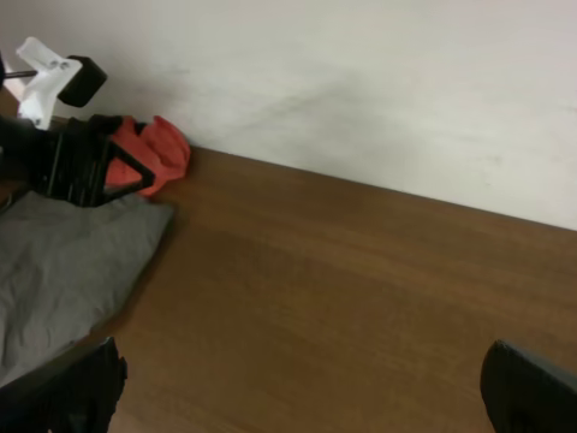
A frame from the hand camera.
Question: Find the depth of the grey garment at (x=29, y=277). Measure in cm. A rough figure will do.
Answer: 58 centimeters

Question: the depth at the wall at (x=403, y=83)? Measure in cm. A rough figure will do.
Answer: 43 centimeters

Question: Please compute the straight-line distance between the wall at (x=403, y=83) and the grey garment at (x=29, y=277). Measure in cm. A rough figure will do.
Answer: 58 centimeters

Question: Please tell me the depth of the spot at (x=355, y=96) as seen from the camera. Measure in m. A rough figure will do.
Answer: 0.48 meters

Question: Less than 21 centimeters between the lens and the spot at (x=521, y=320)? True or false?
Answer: False

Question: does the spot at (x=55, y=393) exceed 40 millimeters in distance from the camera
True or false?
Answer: True

